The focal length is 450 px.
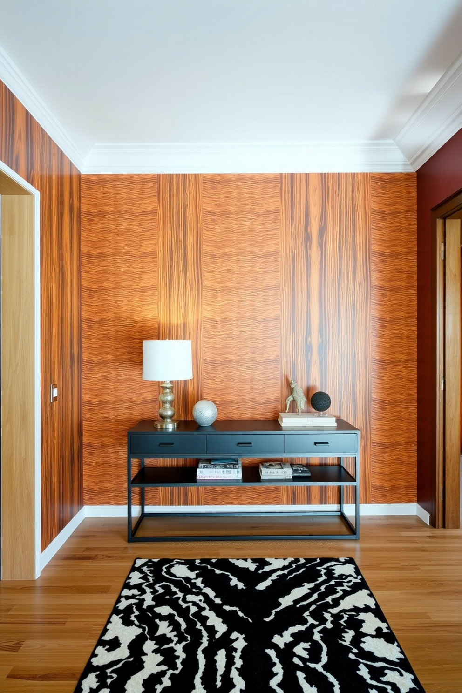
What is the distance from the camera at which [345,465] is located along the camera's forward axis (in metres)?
3.48

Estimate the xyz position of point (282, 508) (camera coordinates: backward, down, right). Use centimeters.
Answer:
(-344, 123, 39)

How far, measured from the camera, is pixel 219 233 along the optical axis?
11.3ft

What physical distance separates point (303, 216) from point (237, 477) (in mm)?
1983

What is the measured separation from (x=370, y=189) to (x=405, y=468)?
214cm

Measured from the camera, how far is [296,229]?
11.3 ft

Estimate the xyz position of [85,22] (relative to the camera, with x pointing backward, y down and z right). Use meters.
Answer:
(-2.01, -1.44, -0.65)

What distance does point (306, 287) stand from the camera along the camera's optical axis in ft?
11.3

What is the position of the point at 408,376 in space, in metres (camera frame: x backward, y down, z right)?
(-3.44, 0.23, 1.36)

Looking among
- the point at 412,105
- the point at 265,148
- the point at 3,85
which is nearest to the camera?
the point at 3,85

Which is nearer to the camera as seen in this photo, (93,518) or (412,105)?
(412,105)

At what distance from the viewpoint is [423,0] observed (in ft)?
6.20

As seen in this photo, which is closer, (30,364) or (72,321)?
(30,364)

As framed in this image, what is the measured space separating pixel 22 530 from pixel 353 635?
1817 mm

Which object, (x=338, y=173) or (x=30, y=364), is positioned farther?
(x=338, y=173)

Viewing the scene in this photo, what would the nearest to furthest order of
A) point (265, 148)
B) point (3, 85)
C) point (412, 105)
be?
point (3, 85)
point (412, 105)
point (265, 148)

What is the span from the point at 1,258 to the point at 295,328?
2028mm

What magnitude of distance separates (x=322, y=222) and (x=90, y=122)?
1772mm

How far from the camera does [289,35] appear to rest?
2.10m

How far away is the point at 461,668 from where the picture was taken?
5.96 ft

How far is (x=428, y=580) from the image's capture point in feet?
8.18

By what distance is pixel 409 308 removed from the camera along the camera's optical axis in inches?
136

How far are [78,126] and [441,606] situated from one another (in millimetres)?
3559
